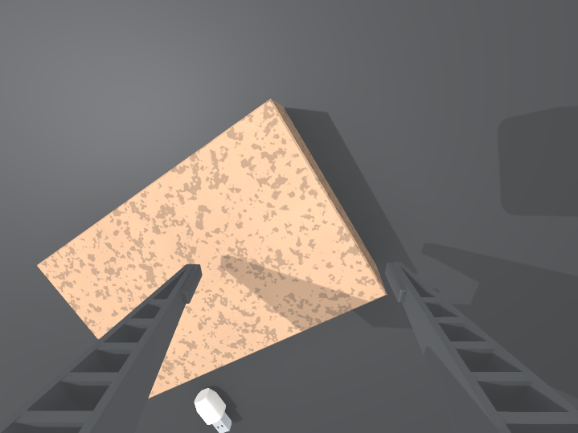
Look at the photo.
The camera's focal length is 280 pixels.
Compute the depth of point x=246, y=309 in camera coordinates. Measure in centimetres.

13.3 cm

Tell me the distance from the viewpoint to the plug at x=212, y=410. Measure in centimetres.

18.2 cm

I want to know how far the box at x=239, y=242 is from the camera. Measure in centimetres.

12.4 cm

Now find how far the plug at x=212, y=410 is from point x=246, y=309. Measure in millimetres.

100 mm

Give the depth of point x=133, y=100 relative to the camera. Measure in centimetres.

14.6 cm

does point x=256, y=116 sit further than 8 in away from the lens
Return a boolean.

false

